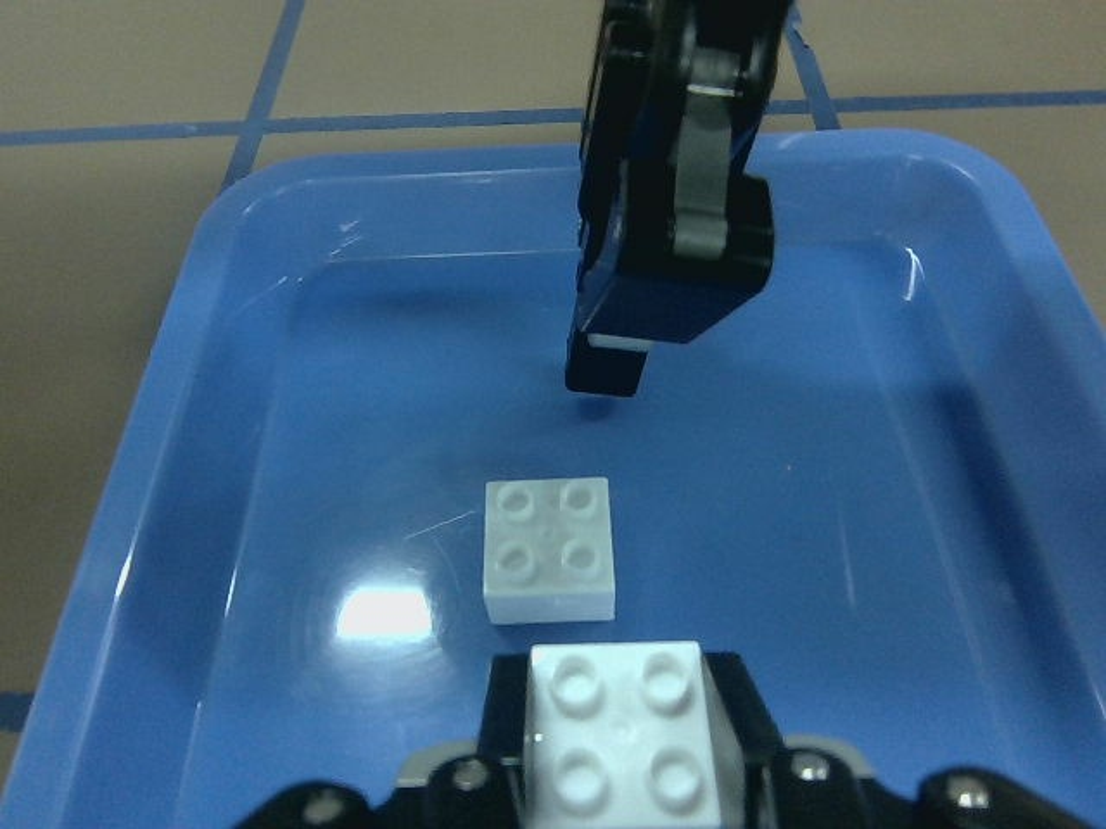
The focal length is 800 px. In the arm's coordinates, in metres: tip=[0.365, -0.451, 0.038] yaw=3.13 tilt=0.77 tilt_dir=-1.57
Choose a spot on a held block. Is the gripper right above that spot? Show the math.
Held block: at (617, 707)
Spot straight below the gripper: (615, 703)
Offset right in the image ≈ -0.001 m
Offset up in the image ≈ -0.007 m
Image right, in the arm's axes = (cos(yaw), sin(yaw)) = (cos(3.13), sin(3.13)) = (-1.000, 0.012)
Image up, in the arm's axes = (-sin(yaw), cos(yaw)) = (-0.012, -1.000)
Move = offset right × image right + offset up × image up = -0.001 × (-1.000, 0.012) + (-0.007) × (-0.012, -1.000) = (0.001, 0.007) m
New position = tip + move = (0.365, -0.451) + (0.001, 0.007) = (0.366, -0.444) m
Length of the move = √(0.001² + 0.007²) = 0.007 m
Lined up (within 0.02 m)? 0.007 < 0.02, so yes
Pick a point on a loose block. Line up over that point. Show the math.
Loose block: at (548, 548)
Spot straight below the gripper: (615, 703)
Offset right in the image ≈ -0.013 m
Offset up in the image ≈ 0.043 m
Image right, in the arm's axes = (cos(yaw), sin(yaw)) = (cos(3.13), sin(3.13)) = (-1.000, 0.012)
Image up, in the arm's axes = (-sin(yaw), cos(yaw)) = (-0.012, -1.000)
Move = offset right × image right + offset up × image up = -0.013 × (-1.000, 0.012) + 0.043 × (-0.012, -1.000) = (0.012, -0.043) m
New position = tip + move = (0.365, -0.451) + (0.012, -0.043) = (0.377, -0.494) m
Length of the move = √(0.012² + (-0.043)²) = 0.045 m
Already lined up (within 0.02 m)? 0.045 ≥ 0.02, so no
